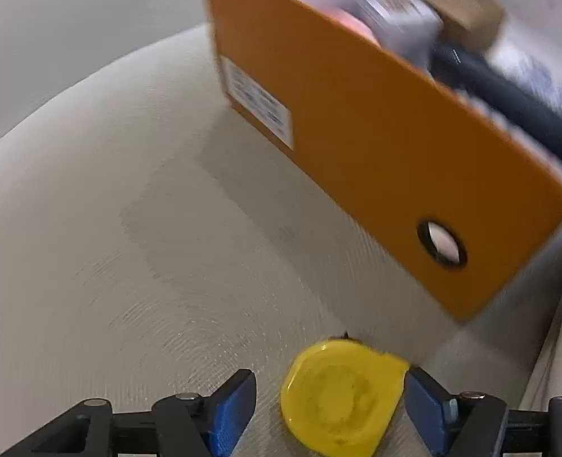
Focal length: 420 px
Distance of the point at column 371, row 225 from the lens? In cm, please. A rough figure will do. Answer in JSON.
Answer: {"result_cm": 23}
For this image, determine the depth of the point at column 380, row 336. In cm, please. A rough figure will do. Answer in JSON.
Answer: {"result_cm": 20}
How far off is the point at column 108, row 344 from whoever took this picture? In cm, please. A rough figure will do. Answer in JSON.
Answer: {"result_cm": 21}
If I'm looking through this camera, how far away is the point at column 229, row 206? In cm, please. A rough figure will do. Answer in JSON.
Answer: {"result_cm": 25}
